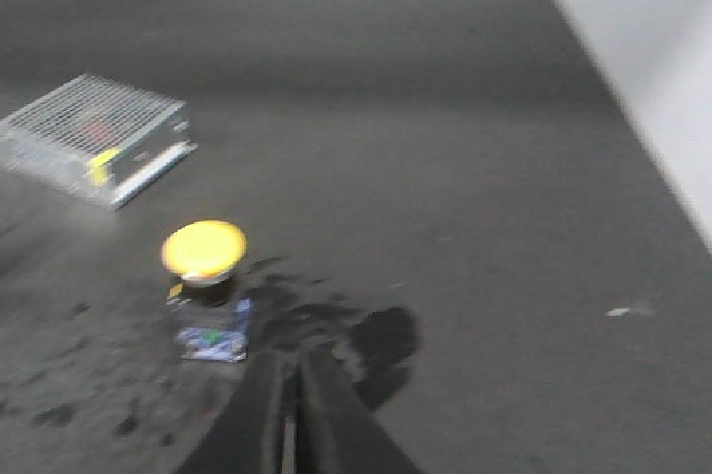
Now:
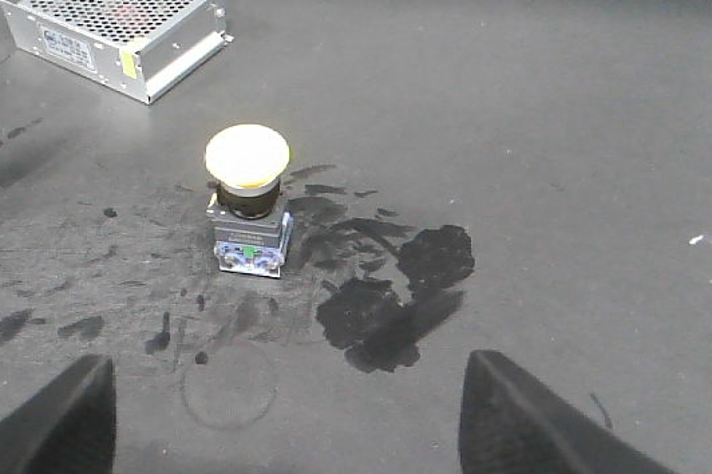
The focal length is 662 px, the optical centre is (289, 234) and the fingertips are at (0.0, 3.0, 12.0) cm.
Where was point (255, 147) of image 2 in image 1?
[211, 239]
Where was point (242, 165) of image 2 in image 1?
[199, 257]
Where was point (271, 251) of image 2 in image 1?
[232, 335]
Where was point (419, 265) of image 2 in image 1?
[369, 344]
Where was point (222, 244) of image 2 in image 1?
[186, 331]
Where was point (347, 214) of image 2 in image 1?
[302, 301]
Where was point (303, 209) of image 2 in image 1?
[262, 297]
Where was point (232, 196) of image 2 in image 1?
[192, 286]
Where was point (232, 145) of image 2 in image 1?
[190, 239]
